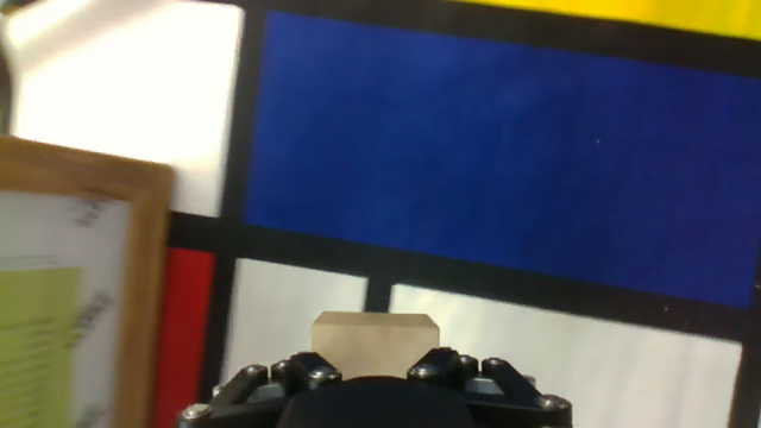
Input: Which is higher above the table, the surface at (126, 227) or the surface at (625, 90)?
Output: surface at (126, 227)
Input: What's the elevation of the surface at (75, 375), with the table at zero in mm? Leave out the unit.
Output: 56
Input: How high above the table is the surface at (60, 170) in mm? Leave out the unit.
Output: 86
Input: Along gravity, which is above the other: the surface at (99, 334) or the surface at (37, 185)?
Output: surface at (37, 185)
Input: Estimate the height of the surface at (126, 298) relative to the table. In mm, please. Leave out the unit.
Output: 26
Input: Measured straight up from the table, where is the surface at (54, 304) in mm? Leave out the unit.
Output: 76
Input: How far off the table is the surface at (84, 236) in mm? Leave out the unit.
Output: 61
